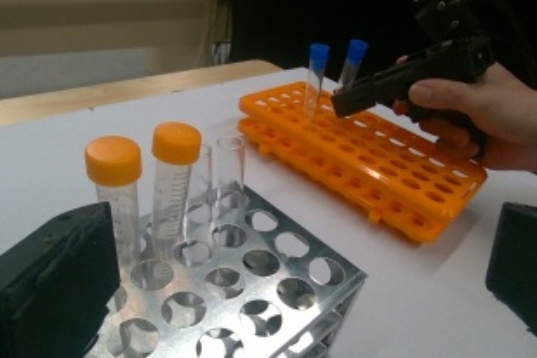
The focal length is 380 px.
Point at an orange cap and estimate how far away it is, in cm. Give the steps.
Location: (112, 152)
Edges: (86, 160), (139, 160)
Apparent size = 139 - 86 = 53 px
Real size ≈ 1.9 cm
Depth = focal length × real size / apparent size = 380 × 1.9 / 53 = 13.6 cm
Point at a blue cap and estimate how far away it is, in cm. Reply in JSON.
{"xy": [358, 46], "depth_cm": 34.9}
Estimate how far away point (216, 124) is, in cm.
45.5
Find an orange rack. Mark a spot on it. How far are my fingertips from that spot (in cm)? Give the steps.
Where the fingertips would meet: at (295, 215), depth ≈ 11.2 cm
Orange rack: at (381, 165), depth ≈ 34.4 cm
Forward = object depth - fingertip depth = 34.4 - 11.2 = 23.2 cm
Right of the fingertips ≈ 9.9 cm
Down from the fingertips ≈ -4.1 cm
Distance = √(forward² + right² + down²) = √(23.2² + 9.9² + (-4.1)²) = 25.6 cm
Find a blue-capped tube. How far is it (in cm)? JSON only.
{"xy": [320, 49], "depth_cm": 32.7}
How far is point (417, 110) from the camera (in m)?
0.355
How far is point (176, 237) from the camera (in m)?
0.191
